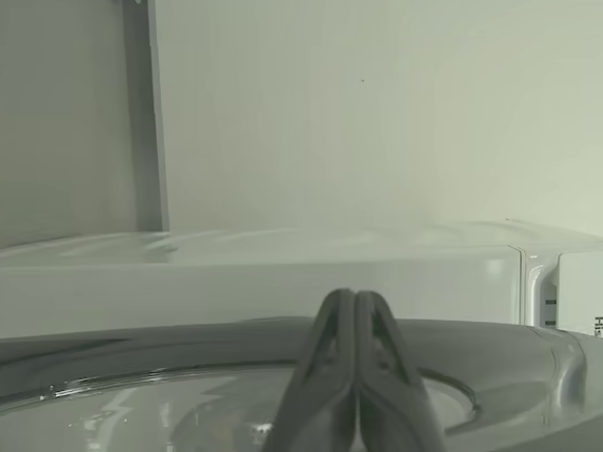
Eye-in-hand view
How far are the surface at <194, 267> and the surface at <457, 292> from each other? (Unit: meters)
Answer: 0.253
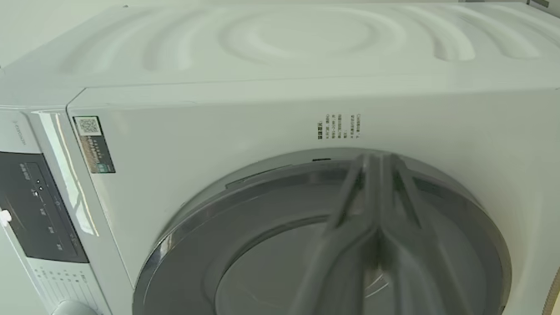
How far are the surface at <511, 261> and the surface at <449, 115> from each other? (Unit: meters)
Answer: 0.235
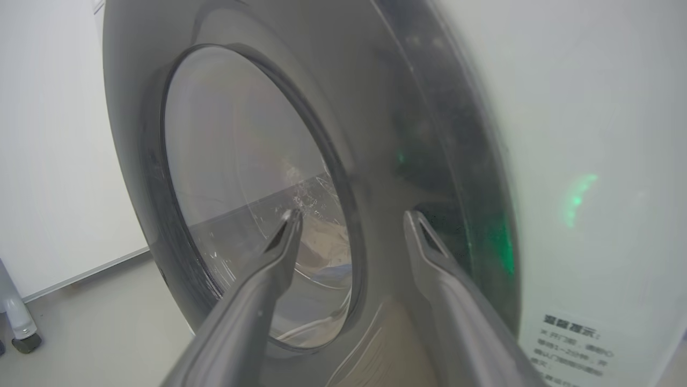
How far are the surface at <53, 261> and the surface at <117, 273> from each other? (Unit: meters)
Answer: 0.179
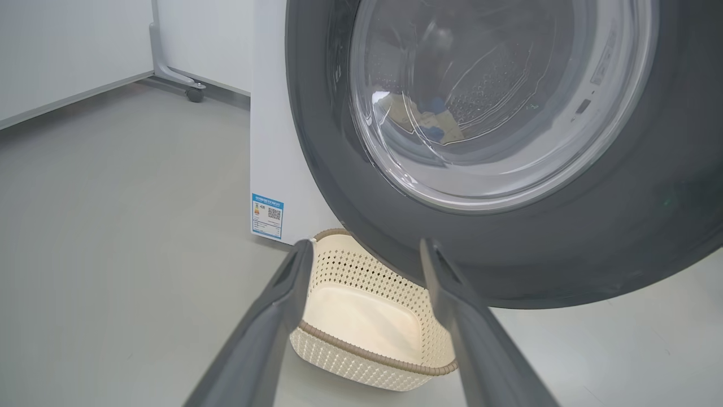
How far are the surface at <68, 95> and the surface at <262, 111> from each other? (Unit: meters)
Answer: 0.707
